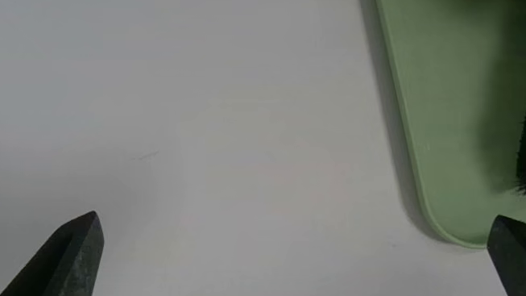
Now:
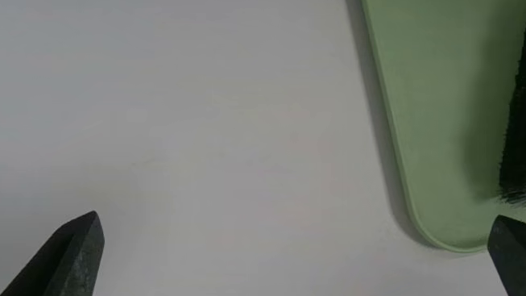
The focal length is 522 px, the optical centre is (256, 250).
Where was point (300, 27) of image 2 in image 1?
[306, 9]
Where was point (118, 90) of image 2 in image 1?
[115, 79]
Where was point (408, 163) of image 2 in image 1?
[421, 153]
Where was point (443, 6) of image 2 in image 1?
out of view
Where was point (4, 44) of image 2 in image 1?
out of view
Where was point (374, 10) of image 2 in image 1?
out of view
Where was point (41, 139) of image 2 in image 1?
[35, 133]
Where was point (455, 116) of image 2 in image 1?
[470, 103]
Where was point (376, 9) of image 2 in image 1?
out of view
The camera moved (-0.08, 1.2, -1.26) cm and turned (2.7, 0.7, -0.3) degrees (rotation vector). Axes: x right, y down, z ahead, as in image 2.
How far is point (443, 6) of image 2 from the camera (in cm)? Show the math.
Match in image 1: out of view, so can't triangulate
Depth by eye ≈ 33.1 cm
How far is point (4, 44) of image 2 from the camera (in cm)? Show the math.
Match in image 1: out of view, so can't triangulate
Depth by eye ≈ 30.7 cm
